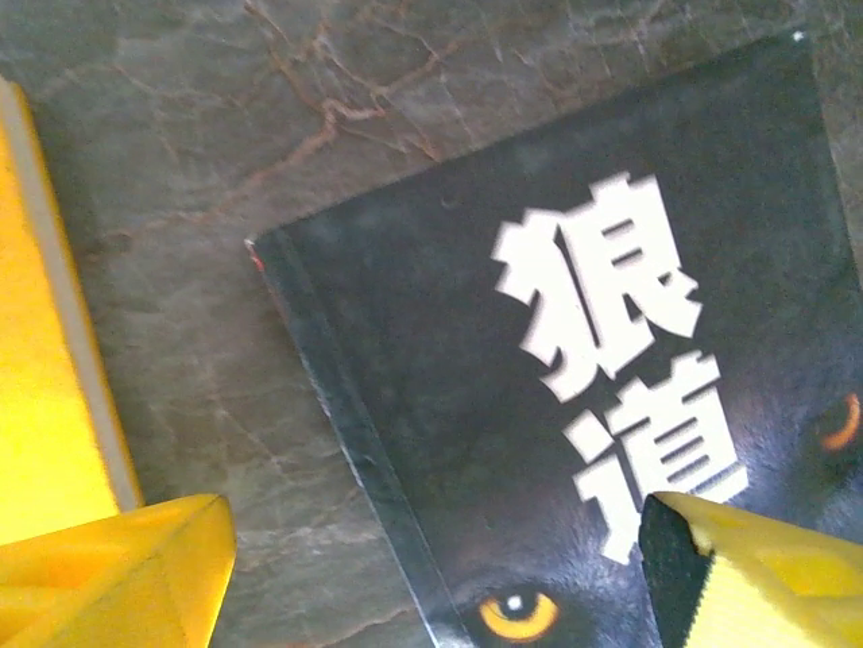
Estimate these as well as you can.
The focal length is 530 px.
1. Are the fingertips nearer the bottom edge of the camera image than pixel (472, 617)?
no
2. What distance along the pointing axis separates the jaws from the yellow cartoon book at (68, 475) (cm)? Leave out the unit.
0.8
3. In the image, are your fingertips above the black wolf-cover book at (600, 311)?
no
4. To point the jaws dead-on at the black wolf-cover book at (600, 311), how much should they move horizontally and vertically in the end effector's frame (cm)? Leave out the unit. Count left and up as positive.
[-4.1, +1.9]
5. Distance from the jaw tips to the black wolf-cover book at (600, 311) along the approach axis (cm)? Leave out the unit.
4.9
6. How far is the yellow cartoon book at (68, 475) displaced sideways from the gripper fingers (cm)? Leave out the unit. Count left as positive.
+7.0
